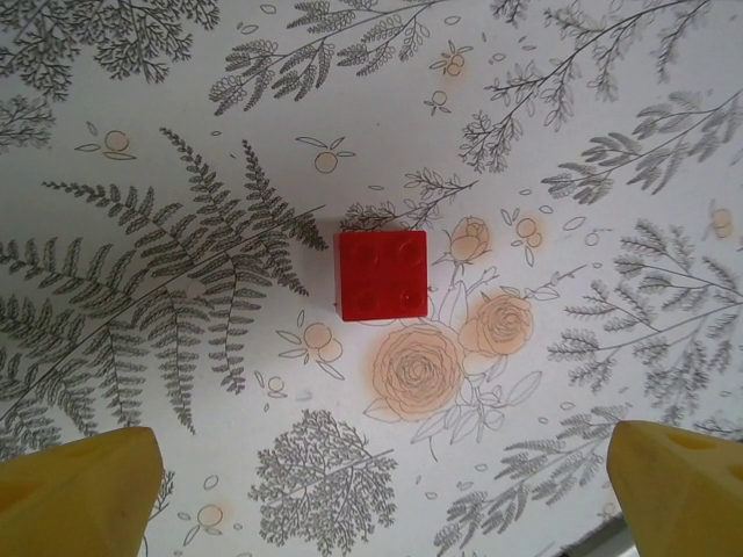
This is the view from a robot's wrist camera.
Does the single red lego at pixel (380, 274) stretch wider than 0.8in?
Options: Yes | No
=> Yes
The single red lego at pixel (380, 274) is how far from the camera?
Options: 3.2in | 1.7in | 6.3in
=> 6.3in
